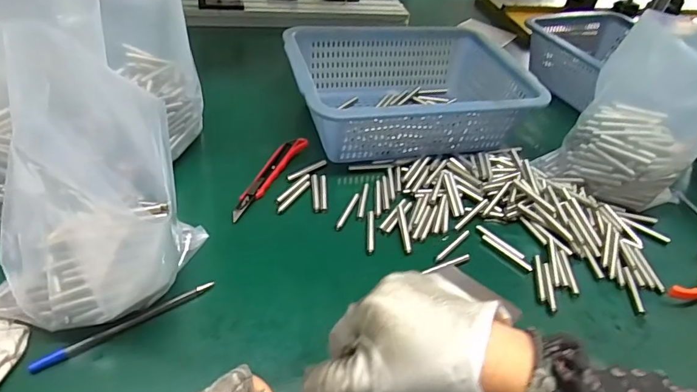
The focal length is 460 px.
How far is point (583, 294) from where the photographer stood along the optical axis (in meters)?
0.45

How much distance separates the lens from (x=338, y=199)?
0.52 metres

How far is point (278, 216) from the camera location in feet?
1.62

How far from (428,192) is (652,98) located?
12.12 inches

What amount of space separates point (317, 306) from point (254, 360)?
2.84 inches

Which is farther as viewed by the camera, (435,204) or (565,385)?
(435,204)

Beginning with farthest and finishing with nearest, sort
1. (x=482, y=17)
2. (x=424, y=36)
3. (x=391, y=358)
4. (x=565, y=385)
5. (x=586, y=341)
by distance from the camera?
(x=482, y=17) → (x=424, y=36) → (x=586, y=341) → (x=391, y=358) → (x=565, y=385)

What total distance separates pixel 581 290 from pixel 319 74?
0.45 metres

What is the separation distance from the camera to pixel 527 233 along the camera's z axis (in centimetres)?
51.5

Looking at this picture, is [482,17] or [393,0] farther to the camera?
[482,17]

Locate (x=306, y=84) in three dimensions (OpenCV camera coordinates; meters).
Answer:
(-0.047, -0.127, 0.525)

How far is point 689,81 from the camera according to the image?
0.51 meters

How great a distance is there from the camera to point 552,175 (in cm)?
60.1

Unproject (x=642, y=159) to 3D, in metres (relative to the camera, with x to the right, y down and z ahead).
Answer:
(0.324, -0.040, 0.510)

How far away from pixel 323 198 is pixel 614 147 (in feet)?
1.09

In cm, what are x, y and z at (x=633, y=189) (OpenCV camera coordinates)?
(33.3, -0.7, 54.0)

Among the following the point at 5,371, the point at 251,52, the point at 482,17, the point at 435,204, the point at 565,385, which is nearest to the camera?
the point at 565,385

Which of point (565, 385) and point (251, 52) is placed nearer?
point (565, 385)

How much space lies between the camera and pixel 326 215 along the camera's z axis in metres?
0.50

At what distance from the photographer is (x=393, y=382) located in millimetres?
255

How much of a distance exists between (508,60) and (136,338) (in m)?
0.56

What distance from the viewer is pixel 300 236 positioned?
476 mm

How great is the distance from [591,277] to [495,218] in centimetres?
11.3
